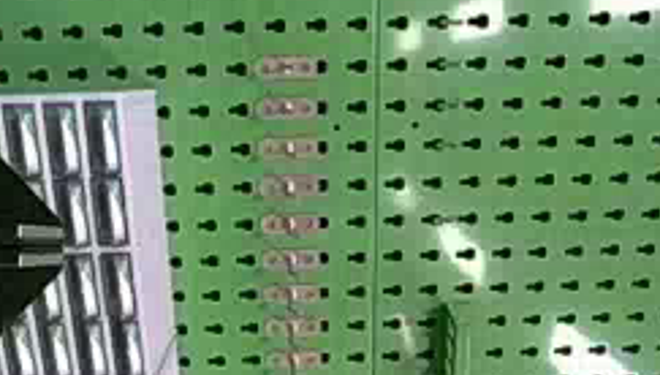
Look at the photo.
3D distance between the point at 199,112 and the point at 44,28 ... 210 millimeters
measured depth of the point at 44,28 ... 713 millimeters
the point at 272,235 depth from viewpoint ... 781 millimeters
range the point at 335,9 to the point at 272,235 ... 294 millimeters
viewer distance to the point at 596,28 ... 760 millimeters
